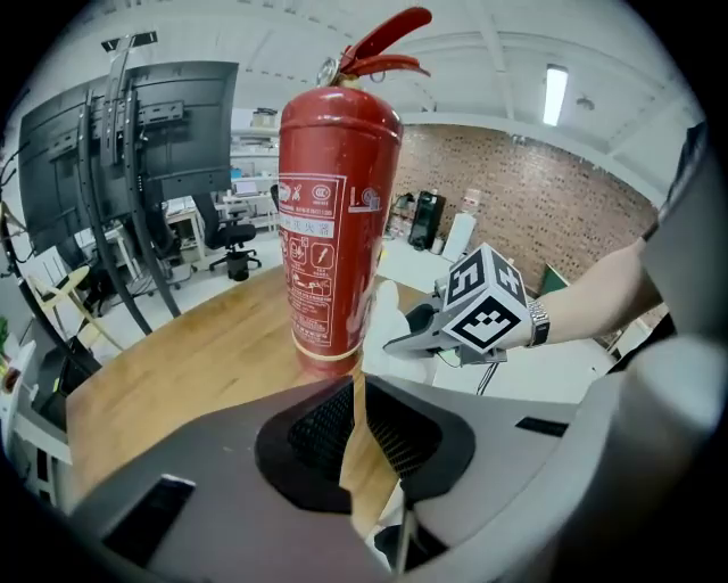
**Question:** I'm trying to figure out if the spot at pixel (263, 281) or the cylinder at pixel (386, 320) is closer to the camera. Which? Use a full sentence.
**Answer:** Of the spot at pixel (263, 281) and the cylinder at pixel (386, 320), the shallower in depth is the cylinder at pixel (386, 320).

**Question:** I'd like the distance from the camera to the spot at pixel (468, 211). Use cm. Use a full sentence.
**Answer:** The range from the camera to the spot at pixel (468, 211) is 250.7 cm.

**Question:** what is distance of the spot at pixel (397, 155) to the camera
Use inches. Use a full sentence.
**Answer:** The spot at pixel (397, 155) lies at roughly 5.6 in from the camera.

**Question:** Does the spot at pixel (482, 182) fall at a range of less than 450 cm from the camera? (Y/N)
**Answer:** Y

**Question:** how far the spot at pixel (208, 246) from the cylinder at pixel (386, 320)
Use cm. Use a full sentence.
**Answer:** As the crow flies, the spot at pixel (208, 246) to the cylinder at pixel (386, 320) is 208.8 cm.

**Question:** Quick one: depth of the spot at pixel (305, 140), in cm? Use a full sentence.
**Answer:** Along the camera's viewing axis, the spot at pixel (305, 140) is 10.8 cm out.

